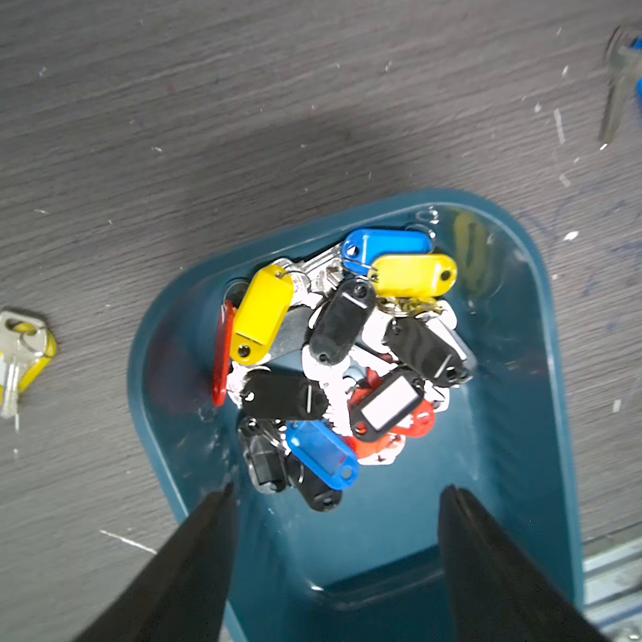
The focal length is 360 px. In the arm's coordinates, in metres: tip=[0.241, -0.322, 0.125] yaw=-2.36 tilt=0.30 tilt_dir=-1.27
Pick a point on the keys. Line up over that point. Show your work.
Keys: pixel (338, 352)
Spot straight below the gripper: (302, 379)
Error right in the picture ~ 0.018 m
Error up in the picture ~ 0.013 m
Picture right, in the arm's axes = (cos(yaw), sin(yaw)) = (cos(-2.36), sin(-2.36)) = (-0.710, -0.704)
Picture up, in the arm's axes = (-sin(yaw), cos(yaw)) = (0.704, -0.710)
Move = error right * picture right + error up * picture up = 0.018 * (-0.710, -0.704) + 0.013 * (0.704, -0.710) = (-0.004, -0.022) m
New position = tip + move = (0.241, -0.322) + (-0.004, -0.022) = (0.237, -0.344) m
Length of the move = sqrt((-0.004)**2 + (-0.022)**2) = 0.022 m
Lined up before moving (within 0.02 m)? 0.022 >= 0.02, so no
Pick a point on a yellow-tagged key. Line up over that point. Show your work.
Yellow-tagged key: pixel (13, 361)
Spot straight below the gripper: (302, 379)
Error right in the picture ~ -0.144 m
Error up in the picture ~ 0.009 m
Picture right, in the arm's axes = (cos(yaw), sin(yaw)) = (cos(-2.36), sin(-2.36)) = (-0.710, -0.704)
Picture up, in the arm's axes = (-sin(yaw), cos(yaw)) = (0.704, -0.710)
Move = error right * picture right + error up * picture up = -0.144 * (-0.710, -0.704) + 0.009 * (0.704, -0.710) = (0.109, 0.095) m
New position = tip + move = (0.241, -0.322) + (0.109, 0.095) = (0.350, -0.227) m
Length of the move = sqrt(0.109**2 + 0.095**2) = 0.145 m
Lined up before moving (within 0.02 m)? 0.145 >= 0.02, so no
